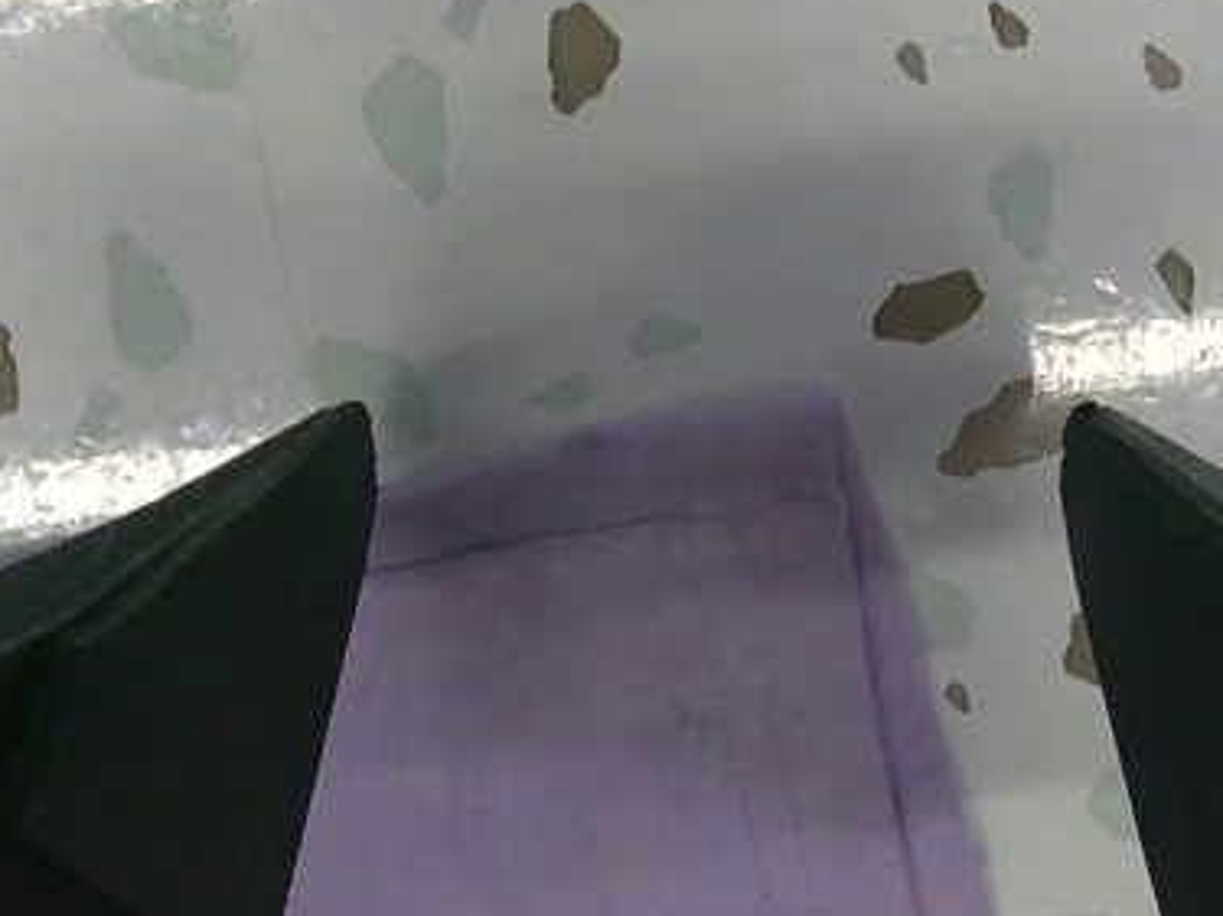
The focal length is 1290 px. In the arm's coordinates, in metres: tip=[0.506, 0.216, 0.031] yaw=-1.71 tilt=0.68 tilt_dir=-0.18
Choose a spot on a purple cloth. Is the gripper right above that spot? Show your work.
Purple cloth: at (640, 803)
Spot straight below the gripper: (712, 411)
Gap right in the picture ≈ -0.010 m
Gap up in the picture ≈ -0.058 m
Picture right, in the arm's axes = (cos(yaw), sin(yaw)) = (cos(-1.71), sin(-1.71)) = (-0.139, -0.990)
Picture up, in the arm's axes = (-sin(yaw), cos(yaw)) = (0.990, -0.139)
Move = gap right · picture right + gap up · picture up = -0.010 · (-0.139, -0.990) + (-0.058) · (0.990, -0.139) = (-0.056, 0.018) m
New position = tip + move = (0.506, 0.216) + (-0.056, 0.018) = (0.450, 0.234) m
Length of the move = √((-0.056)² + 0.018²) = 0.059 m
Lined up (within 0.02 m)? 0.059 ≥ 0.02, so no
